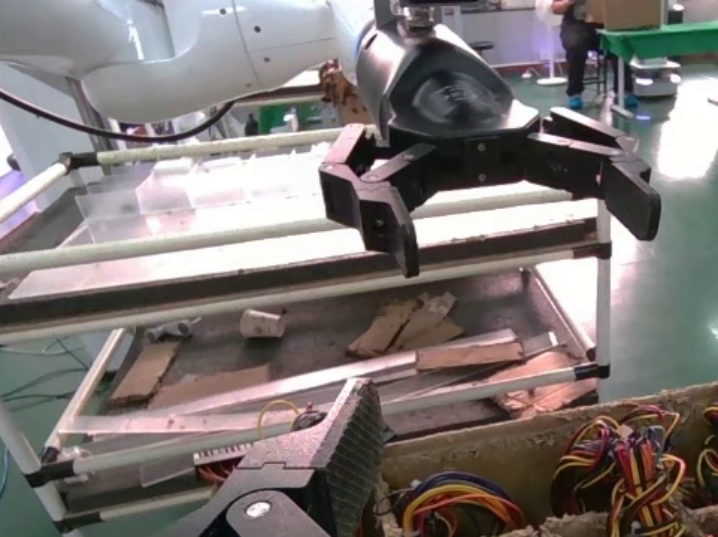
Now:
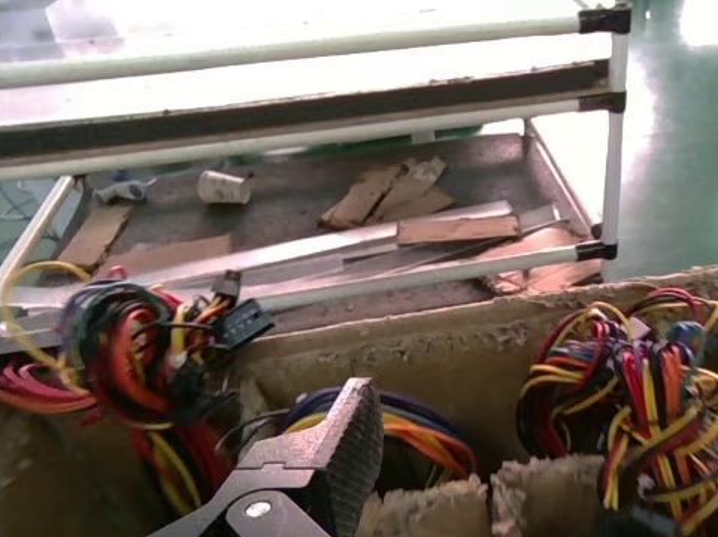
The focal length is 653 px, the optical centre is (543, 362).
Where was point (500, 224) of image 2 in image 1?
[507, 350]
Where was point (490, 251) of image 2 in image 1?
[498, 373]
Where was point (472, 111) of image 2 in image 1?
[486, 261]
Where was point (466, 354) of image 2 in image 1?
[515, 452]
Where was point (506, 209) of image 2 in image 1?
[511, 337]
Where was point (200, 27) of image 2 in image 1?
[257, 197]
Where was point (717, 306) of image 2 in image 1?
[676, 416]
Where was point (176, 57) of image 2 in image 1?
[253, 229]
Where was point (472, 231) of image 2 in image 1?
[482, 357]
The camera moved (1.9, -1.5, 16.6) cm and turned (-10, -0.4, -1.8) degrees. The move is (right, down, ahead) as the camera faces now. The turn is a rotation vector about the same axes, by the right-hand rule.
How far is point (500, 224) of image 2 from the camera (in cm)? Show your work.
In image 1: (507, 350)
Lens distortion: small
With the camera's turn undone = (507, 350) rotated by (10, 0.4, 1.8) degrees = (513, 233)
Parallax in x = 513 - 500 = 13 px
Pixels from centre = 513 - 543 = -30 px
Depth = (focal length * move right - pixels from centre * move ahead) / parallax = (653 * 1.9 - (-30) * 16.6) / 13 = (1240.7 - (-498)) / 13 = 1738.7 / 13 = 133.7 cm
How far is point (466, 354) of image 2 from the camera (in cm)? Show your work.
In image 1: (515, 452)
Lens distortion: small
With the camera's turn undone = (515, 452) rotated by (10, 0.4, 1.8) degrees = (519, 337)
Parallax in x = 519 - 466 = 53 px
Pixels from centre = 519 - 543 = -24 px
Depth = (focal length * move right - pixels from centre * move ahead) / parallax = (653 * 1.9 - (-24) * 16.6) / 53 = (1240.7 - (-398.4)) / 53 = 1639.1 / 53 = 30.9 cm
